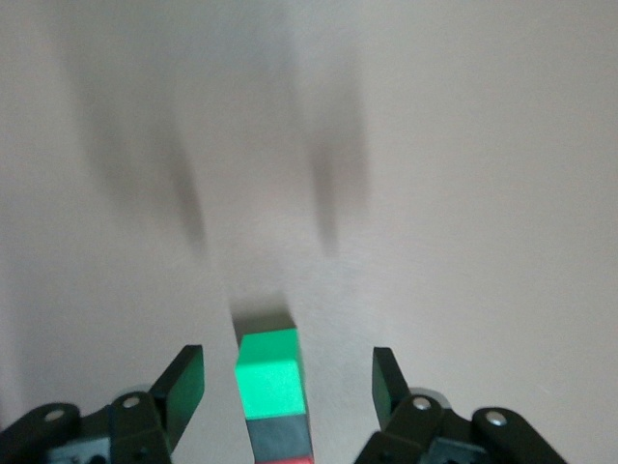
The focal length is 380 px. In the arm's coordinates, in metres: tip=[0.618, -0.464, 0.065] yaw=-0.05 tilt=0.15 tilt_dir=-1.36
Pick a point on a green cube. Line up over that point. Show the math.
Green cube: at (270, 381)
Where the gripper would land: (289, 356)
Error right in the picture ≈ -0.008 m
Error up in the picture ≈ -0.010 m
Picture right, in the arm's axes = (cos(yaw), sin(yaw)) = (cos(-0.05), sin(-0.05)) = (0.999, -0.050)
Picture up, in the arm's axes = (-sin(yaw), cos(yaw)) = (0.050, 0.999)
Move = error right × picture right + error up × picture up = -0.008 × (0.999, -0.050) + (-0.010) × (0.050, 0.999) = (-0.008, -0.010) m
Goal = tip + move = (0.618, -0.464) + (-0.008, -0.010) = (0.610, -0.474) m
Length of the move = √((-0.008)² + (-0.010)²) = 0.013 m
Lined up before moving (within 0.02 m)? 0.013 < 0.02, so yes
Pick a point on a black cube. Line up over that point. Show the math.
Black cube: at (281, 439)
Where the gripper would land: (289, 356)
Error right in the picture ≈ -0.005 m
Error up in the picture ≈ -0.044 m
Picture right, in the arm's axes = (cos(yaw), sin(yaw)) = (cos(-0.05), sin(-0.05)) = (0.999, -0.050)
Picture up, in the arm's axes = (-sin(yaw), cos(yaw)) = (0.050, 0.999)
Move = error right × picture right + error up × picture up = -0.005 × (0.999, -0.050) + (-0.044) × (0.050, 0.999) = (-0.007, -0.044) m
Goal = tip + move = (0.618, -0.464) + (-0.007, -0.044) = (0.611, -0.508) m
Length of the move = √((-0.007)² + (-0.044)²) = 0.045 m
Lined up before moving (within 0.02 m)? 0.045 ≥ 0.02, so no
